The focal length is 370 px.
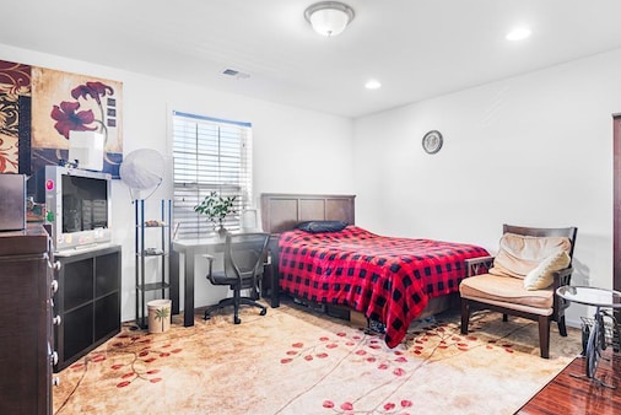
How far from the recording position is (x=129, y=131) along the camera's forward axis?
3912 mm

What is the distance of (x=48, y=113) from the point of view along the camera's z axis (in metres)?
3.46

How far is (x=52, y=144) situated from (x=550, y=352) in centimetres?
457

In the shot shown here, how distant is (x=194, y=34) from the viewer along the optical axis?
3040 millimetres

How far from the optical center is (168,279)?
162 inches

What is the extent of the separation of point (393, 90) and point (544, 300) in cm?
284

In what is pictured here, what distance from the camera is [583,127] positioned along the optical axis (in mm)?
3384

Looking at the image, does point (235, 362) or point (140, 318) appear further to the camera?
point (140, 318)

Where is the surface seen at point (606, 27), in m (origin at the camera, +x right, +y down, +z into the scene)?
(2.31, -1.40, 2.75)

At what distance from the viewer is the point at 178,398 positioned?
2289 millimetres

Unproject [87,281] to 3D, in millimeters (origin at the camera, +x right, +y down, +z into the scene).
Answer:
(-1782, 597, 3116)

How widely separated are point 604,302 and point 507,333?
3.65 feet

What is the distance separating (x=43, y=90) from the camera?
3.44 meters

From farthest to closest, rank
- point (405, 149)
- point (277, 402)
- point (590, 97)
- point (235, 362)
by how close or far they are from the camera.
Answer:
point (405, 149), point (590, 97), point (235, 362), point (277, 402)

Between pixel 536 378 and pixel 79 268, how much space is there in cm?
344

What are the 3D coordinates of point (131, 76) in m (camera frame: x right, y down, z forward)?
(-1.82, -1.34, 3.93)

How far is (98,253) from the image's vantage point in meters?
3.16

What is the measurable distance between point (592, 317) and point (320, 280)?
250 cm

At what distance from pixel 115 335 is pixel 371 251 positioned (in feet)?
8.07

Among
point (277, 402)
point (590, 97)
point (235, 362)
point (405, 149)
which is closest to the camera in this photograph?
point (277, 402)

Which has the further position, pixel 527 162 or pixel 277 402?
pixel 527 162

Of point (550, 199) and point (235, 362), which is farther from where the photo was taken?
point (550, 199)

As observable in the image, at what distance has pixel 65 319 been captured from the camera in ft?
9.29
